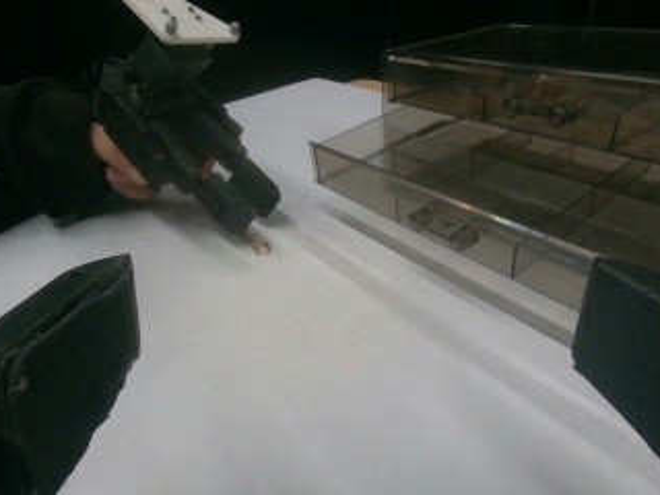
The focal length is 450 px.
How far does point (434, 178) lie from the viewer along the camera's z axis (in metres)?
0.303

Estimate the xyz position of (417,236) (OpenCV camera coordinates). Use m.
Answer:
(0.057, -0.007, 0.299)

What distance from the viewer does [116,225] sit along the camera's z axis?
34.1cm

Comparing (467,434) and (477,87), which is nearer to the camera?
(467,434)

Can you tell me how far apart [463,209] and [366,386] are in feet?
0.301

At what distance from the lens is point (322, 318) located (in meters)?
0.238

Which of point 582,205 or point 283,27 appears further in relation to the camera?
point 283,27

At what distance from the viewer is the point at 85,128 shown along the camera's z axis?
304 mm

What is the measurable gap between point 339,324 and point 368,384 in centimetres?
4.1

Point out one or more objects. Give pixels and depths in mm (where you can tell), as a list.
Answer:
- pin (256,242): 302 mm
- smoky clear drawer box (584,83)

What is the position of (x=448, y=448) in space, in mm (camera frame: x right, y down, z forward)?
(45, 77, 173)

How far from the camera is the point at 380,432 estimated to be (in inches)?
7.11

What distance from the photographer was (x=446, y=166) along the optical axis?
0.295 metres

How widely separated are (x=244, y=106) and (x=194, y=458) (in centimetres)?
49.8

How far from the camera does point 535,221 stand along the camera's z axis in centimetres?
25.6

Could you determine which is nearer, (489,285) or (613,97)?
(613,97)

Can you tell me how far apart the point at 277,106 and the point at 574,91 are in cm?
41.5

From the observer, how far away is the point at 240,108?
0.584 metres
